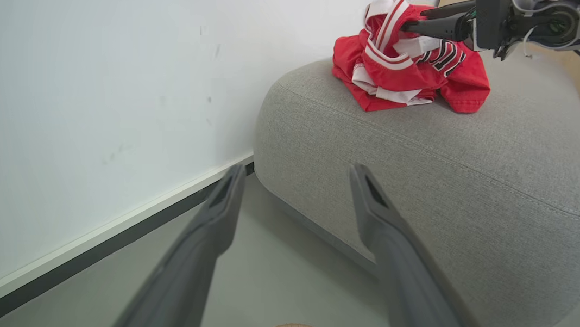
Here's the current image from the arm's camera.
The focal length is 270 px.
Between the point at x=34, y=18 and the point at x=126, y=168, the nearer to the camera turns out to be the point at x=34, y=18.
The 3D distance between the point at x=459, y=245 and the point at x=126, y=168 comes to 536 mm.
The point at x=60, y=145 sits 374 mm from the camera.
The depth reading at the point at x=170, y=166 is 533 mm.
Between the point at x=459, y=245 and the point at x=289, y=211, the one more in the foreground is the point at x=459, y=245.
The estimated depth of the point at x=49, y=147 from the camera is 365 mm.
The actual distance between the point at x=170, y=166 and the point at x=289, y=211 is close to 259 mm.
